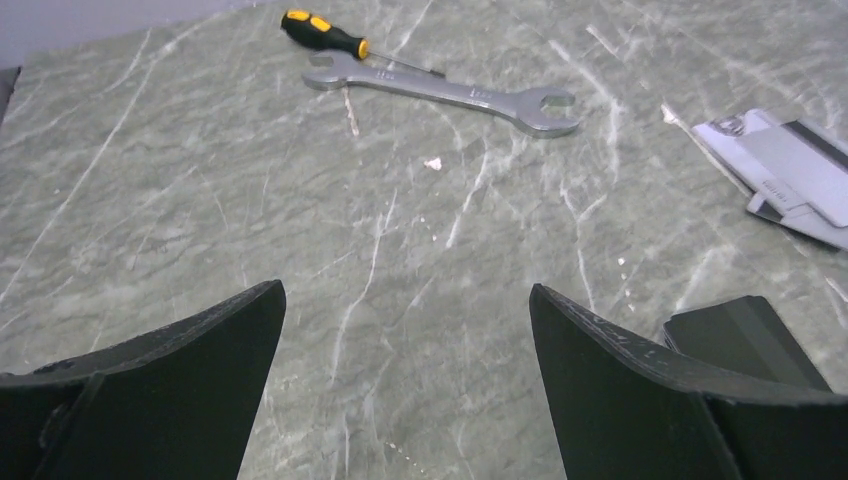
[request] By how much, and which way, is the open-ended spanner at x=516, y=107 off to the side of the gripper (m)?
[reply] right 0.074 m
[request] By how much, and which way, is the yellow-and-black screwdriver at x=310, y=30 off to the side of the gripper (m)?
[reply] left 0.092 m
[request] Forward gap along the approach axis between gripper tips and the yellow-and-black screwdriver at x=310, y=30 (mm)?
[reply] 289 mm
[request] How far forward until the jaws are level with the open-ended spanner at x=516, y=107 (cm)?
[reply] 19.9 cm
